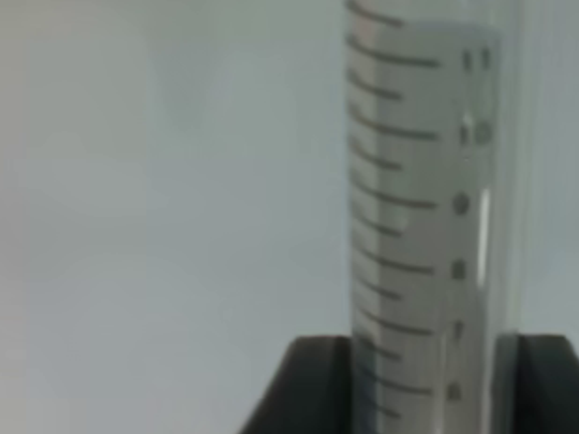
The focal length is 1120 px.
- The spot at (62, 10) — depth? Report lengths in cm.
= 23.8
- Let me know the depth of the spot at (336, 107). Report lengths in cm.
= 24.1
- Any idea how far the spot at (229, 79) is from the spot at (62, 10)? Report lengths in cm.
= 3.7
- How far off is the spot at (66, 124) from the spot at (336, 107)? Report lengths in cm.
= 5.8
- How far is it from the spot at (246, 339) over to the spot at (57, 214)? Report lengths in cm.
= 5.0
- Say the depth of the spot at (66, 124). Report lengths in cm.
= 24.5
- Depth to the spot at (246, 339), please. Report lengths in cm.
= 25.7
